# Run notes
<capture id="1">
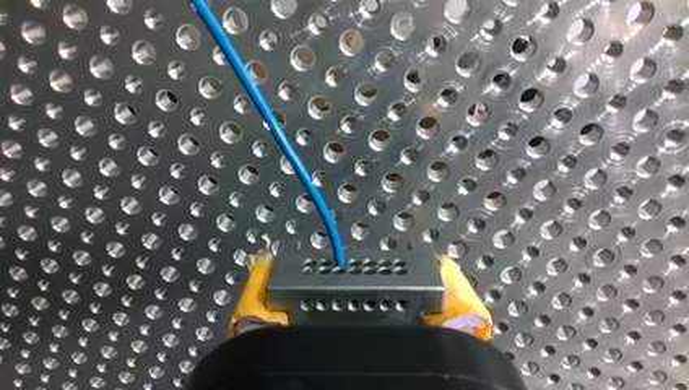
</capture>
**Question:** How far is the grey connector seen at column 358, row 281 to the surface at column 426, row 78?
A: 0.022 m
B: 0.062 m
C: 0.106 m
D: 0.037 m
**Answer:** C

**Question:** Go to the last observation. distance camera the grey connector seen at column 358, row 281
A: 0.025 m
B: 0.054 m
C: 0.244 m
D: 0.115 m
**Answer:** D

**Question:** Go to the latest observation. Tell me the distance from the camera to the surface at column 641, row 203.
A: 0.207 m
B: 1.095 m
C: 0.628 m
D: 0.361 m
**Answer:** A

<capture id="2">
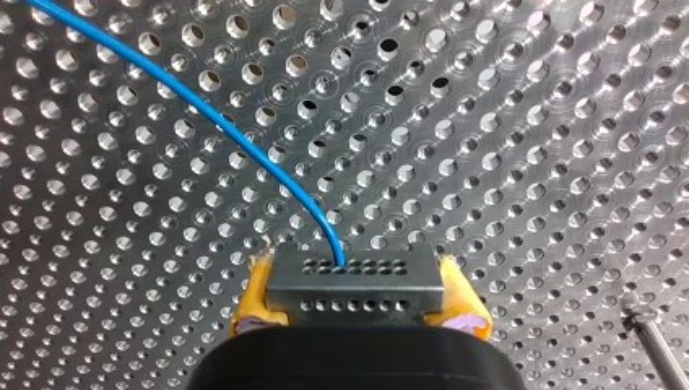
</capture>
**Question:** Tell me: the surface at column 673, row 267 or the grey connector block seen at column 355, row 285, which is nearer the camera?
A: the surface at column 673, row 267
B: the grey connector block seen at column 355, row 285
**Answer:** B

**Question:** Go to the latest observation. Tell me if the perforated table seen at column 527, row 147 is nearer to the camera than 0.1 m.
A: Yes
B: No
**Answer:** B

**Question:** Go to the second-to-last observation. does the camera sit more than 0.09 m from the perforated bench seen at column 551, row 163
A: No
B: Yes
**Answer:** B

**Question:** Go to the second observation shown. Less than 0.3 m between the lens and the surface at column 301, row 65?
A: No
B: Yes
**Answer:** B

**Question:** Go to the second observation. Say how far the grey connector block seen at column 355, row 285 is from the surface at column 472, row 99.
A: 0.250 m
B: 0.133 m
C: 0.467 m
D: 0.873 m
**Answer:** B

